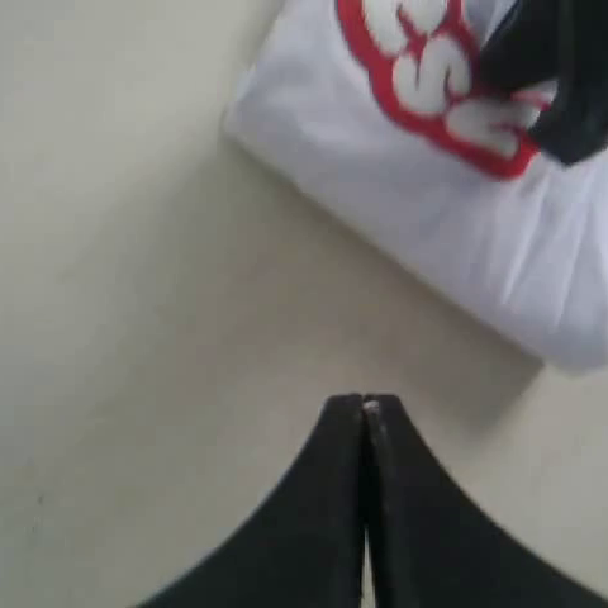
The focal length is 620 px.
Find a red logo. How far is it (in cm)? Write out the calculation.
Pixel: (416, 47)
Opposite edges: (389, 116), (478, 50)
Span in the image = √((478 - 389)² + (116 - 50)²) = 111 px
True span ≈ 5.6 cm
Depth = focal length · true span / span in the image = 620 · 5.6 / 111 = 31.3 cm
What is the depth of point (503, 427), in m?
0.292
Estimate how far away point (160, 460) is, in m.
0.289
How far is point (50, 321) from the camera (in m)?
0.302
